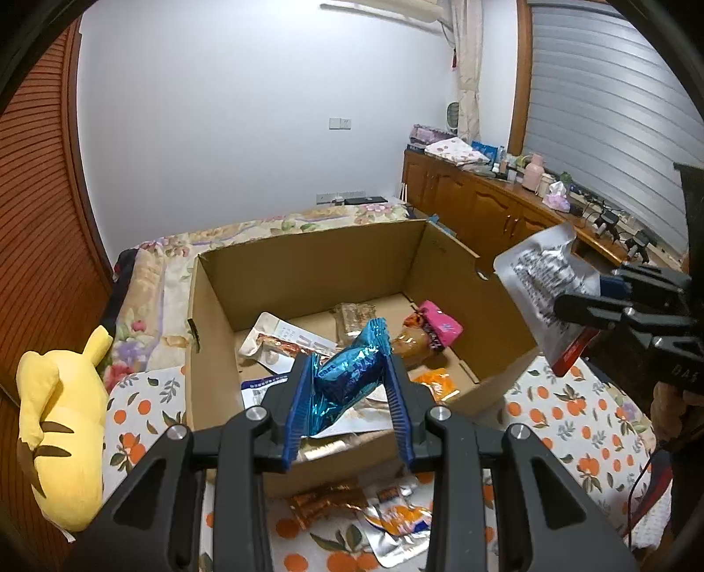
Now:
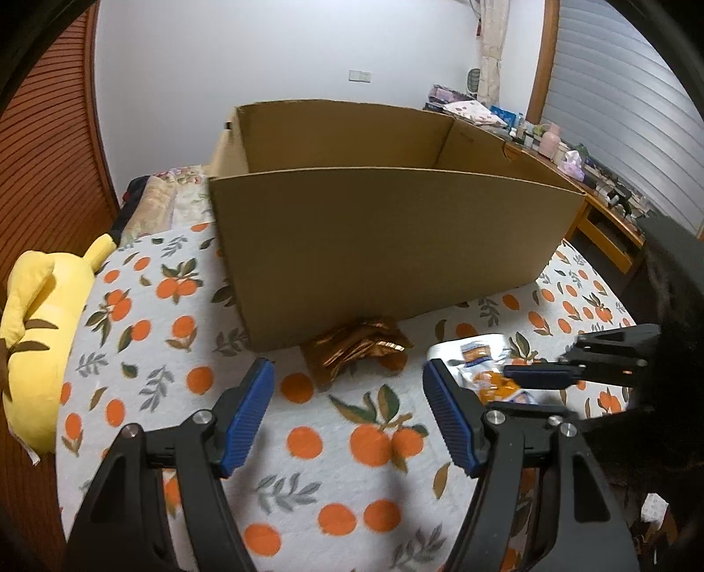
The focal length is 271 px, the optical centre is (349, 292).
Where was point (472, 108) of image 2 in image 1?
[453, 146]
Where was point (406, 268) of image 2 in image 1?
[358, 464]
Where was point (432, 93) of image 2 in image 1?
[413, 134]
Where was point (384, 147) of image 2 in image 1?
[354, 268]
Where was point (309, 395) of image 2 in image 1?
[296, 533]
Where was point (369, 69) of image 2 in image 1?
[349, 115]
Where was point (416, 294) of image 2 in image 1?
[373, 464]
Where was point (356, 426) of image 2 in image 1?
[330, 553]
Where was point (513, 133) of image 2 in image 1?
[496, 169]
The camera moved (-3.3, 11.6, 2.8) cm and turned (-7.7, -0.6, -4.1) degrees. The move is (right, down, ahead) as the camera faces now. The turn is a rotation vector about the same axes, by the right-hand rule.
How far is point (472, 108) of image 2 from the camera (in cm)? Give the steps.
Same point in image 1: (453, 146)
Lens distortion: too large to triangulate
Depth ≈ 144.8 cm
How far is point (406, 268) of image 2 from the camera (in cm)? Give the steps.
Same point in image 1: (358, 464)
Lens distortion: too large to triangulate
Depth ≈ 15.6 cm
